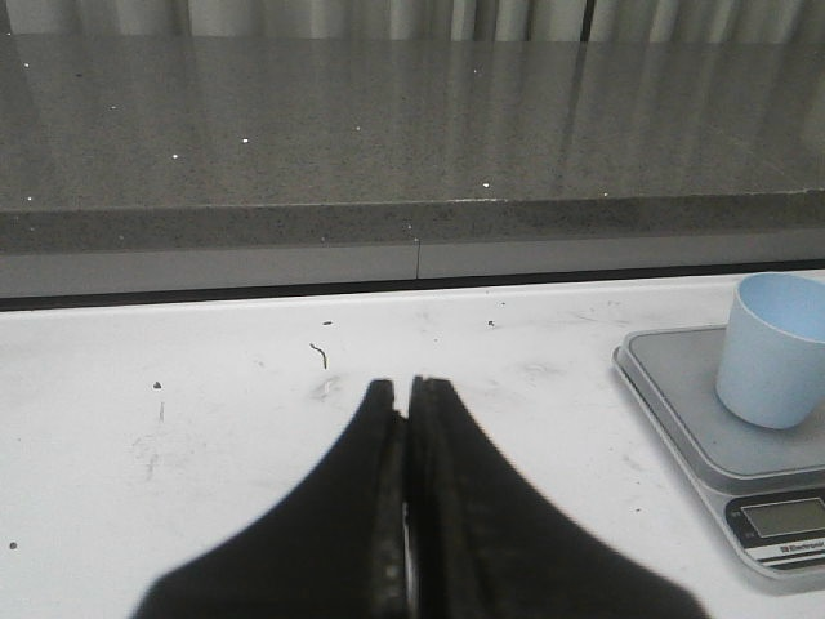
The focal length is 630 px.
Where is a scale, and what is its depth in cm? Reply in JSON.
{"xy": [757, 477], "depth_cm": 38.6}
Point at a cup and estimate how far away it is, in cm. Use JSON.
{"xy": [771, 366], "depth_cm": 38.7}
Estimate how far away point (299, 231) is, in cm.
55.4
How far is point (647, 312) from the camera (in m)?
0.591
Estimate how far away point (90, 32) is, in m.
1.029
